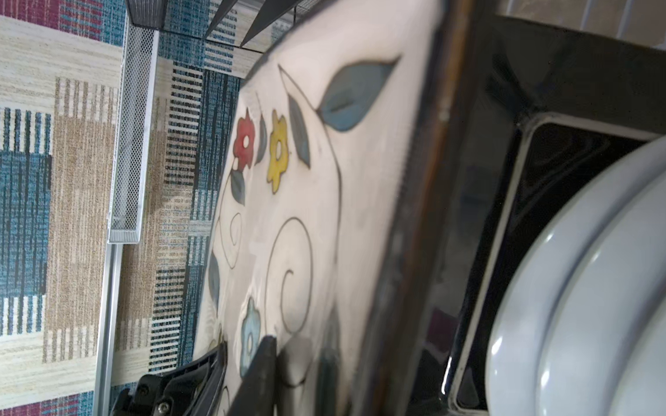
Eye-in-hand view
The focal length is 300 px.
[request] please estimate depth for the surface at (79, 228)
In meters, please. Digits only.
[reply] 0.544
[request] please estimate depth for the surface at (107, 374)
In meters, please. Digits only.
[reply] 0.607
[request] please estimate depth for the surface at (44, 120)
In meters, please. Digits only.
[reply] 0.481
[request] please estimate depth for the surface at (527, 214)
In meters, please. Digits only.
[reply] 0.140
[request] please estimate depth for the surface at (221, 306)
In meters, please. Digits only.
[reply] 0.198
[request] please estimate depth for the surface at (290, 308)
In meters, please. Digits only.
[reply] 0.107
